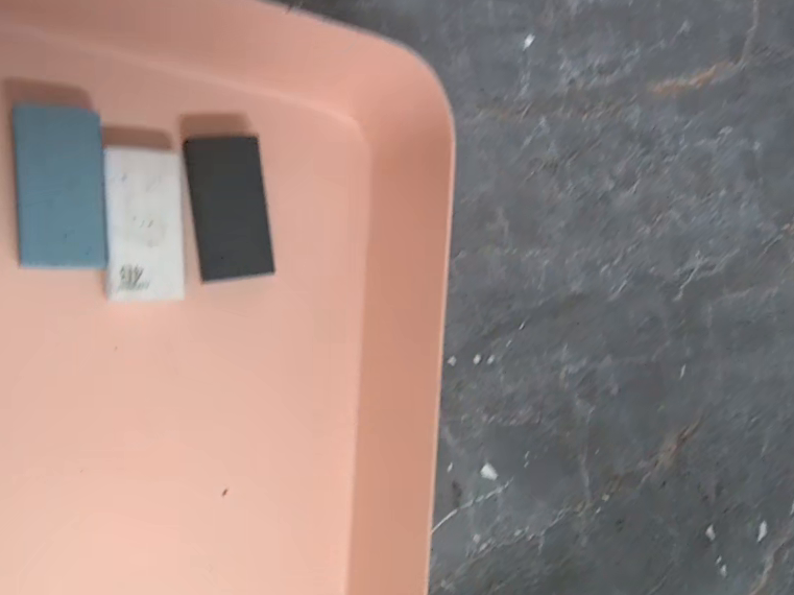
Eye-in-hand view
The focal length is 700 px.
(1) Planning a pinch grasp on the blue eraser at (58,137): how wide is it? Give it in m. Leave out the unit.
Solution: 0.024
